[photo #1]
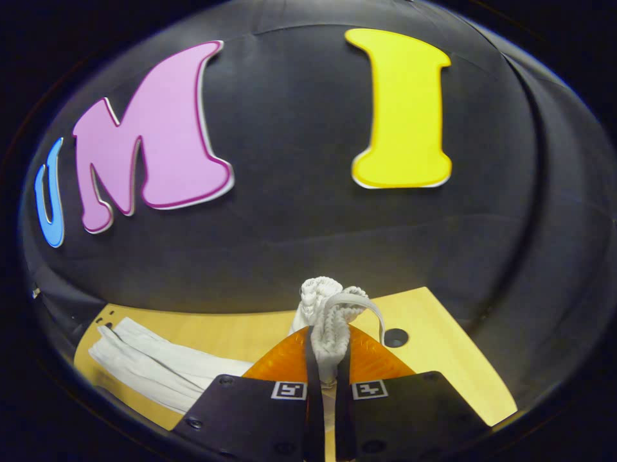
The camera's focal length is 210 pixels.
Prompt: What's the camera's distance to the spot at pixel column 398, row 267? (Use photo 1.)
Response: about 35.0cm

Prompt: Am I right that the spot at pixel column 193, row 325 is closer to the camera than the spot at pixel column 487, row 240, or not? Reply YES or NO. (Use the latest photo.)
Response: NO

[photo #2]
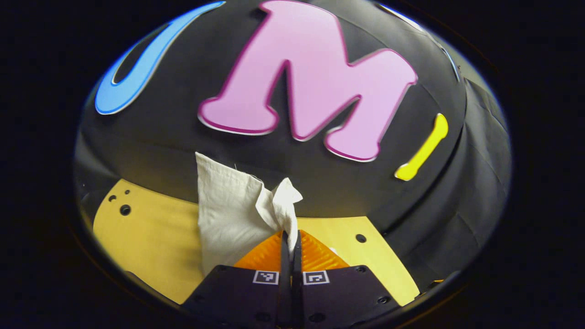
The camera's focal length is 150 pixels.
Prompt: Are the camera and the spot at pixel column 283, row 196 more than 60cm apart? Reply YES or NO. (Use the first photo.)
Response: NO

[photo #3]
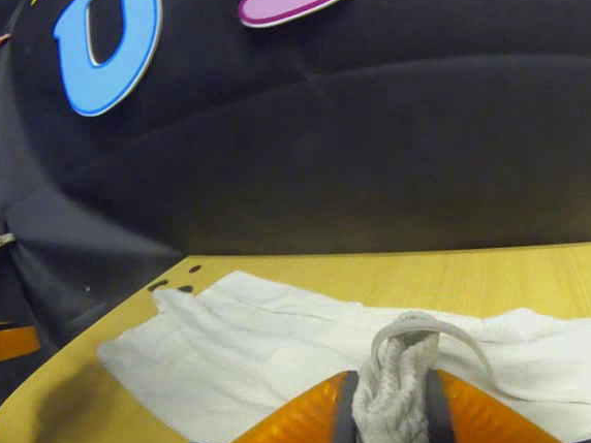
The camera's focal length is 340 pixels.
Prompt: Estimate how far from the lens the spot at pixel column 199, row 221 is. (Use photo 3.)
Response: about 51.5cm

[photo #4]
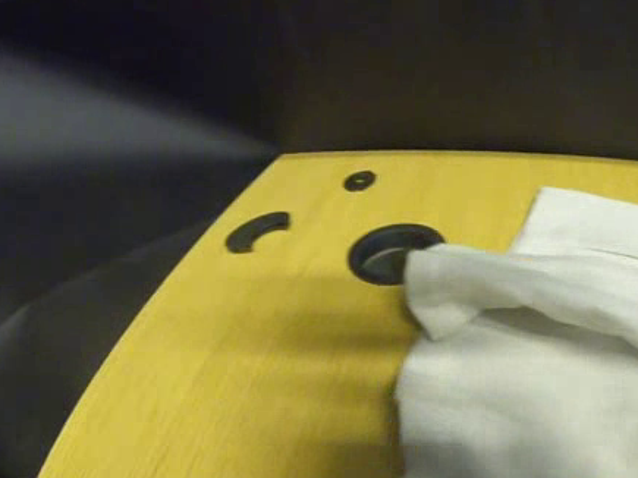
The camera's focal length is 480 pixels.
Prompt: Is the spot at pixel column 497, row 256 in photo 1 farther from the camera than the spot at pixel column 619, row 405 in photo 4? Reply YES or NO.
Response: YES

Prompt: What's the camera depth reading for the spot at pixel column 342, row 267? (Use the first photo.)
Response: about 33.9cm

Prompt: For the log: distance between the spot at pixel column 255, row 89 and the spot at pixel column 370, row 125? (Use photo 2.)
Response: about 18.2cm

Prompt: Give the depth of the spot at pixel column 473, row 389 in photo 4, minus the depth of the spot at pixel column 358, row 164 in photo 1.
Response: -11.5cm

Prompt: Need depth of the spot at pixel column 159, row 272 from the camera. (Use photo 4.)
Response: about 38.4cm

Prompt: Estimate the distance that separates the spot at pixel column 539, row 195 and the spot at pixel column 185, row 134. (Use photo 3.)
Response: about 40.5cm

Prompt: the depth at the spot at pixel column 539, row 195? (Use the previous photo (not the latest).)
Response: about 25.2cm

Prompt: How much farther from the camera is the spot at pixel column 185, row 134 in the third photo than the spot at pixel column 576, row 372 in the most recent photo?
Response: 25.7cm

